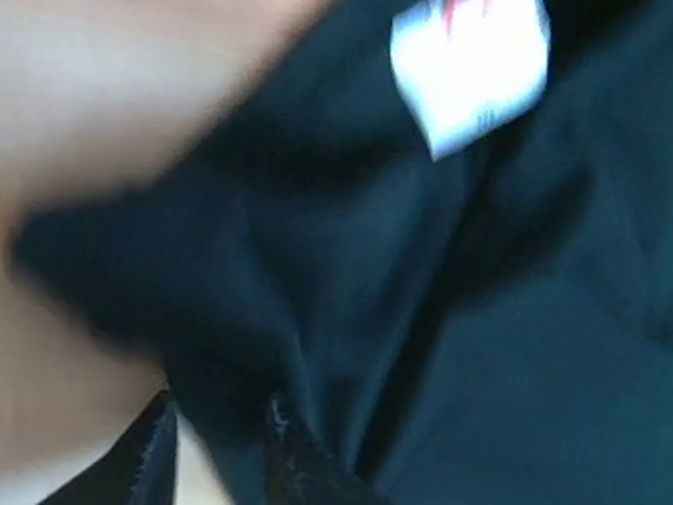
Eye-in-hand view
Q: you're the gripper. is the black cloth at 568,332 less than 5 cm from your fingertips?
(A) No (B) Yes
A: (A) No
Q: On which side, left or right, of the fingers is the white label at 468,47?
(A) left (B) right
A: (B) right
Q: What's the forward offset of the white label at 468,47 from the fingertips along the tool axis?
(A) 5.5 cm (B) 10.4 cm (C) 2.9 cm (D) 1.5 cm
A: (A) 5.5 cm
